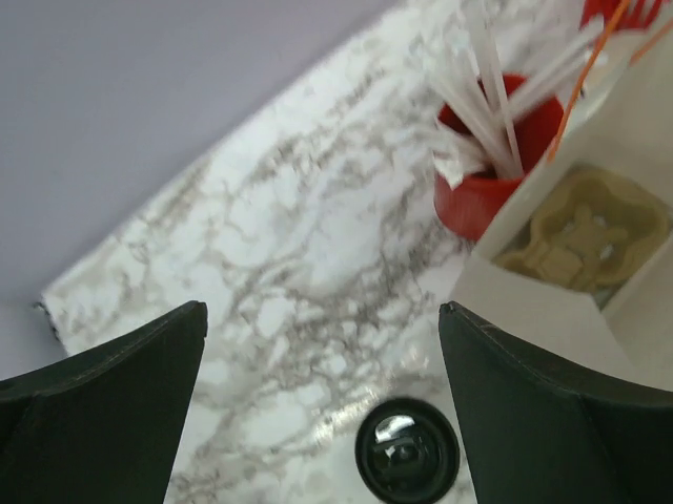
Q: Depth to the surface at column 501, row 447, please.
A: 3.7 inches
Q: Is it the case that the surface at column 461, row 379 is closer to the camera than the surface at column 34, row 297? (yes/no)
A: yes
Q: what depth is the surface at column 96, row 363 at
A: 3.4 inches
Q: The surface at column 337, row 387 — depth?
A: 18.4 inches
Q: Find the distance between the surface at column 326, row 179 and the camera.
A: 21.2 inches
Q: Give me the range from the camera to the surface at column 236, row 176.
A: 22.5 inches
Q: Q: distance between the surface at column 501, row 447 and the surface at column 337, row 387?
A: 15.3 inches
